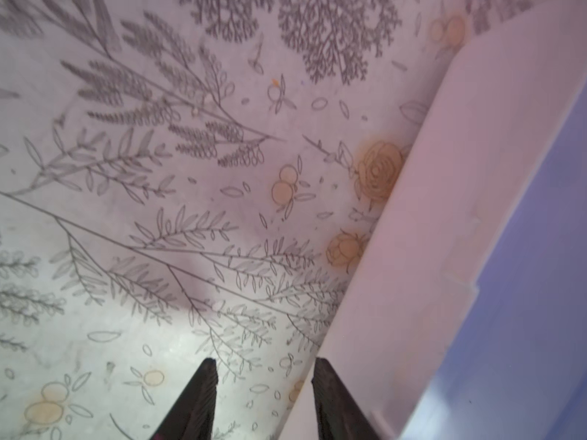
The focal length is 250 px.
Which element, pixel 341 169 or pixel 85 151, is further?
pixel 341 169

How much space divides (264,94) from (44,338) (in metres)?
0.122

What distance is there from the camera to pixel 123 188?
3.29 inches

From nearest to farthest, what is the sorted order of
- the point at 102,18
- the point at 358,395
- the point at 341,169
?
the point at 102,18 → the point at 358,395 → the point at 341,169

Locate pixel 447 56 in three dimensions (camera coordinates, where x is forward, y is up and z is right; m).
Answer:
(0.128, 0.071, 0.071)

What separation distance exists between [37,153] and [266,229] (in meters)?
0.084

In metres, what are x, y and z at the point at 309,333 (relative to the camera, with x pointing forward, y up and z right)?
(0.133, -0.058, 0.008)

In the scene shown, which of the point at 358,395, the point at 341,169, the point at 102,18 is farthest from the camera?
the point at 341,169

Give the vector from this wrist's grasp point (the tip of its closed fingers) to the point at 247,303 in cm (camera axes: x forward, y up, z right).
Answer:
(2.3, 1.8, -1.1)

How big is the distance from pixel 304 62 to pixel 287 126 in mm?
23

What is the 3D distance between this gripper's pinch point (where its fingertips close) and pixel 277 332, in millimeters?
33

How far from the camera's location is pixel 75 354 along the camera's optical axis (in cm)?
8.8

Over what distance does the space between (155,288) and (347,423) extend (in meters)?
0.081

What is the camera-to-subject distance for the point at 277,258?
11.5cm

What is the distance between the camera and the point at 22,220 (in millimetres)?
73

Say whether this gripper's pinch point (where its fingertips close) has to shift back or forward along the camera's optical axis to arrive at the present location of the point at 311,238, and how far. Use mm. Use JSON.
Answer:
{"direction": "forward", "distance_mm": 29}

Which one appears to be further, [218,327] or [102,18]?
[218,327]

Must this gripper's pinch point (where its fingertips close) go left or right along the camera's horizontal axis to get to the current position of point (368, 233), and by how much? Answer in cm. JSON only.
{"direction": "right", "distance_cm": 4.9}

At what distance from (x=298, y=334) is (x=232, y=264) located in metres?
0.054

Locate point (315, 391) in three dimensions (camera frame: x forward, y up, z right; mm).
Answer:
(88, -58, 8)

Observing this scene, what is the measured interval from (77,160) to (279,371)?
5.05 inches

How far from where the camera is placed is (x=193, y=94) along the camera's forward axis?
8.7cm

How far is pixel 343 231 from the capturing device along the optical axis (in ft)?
0.416

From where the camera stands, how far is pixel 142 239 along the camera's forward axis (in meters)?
0.090

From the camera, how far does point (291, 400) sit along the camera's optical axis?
0.139 m

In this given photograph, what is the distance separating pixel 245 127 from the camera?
97 mm

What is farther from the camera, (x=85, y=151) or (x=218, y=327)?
(x=218, y=327)
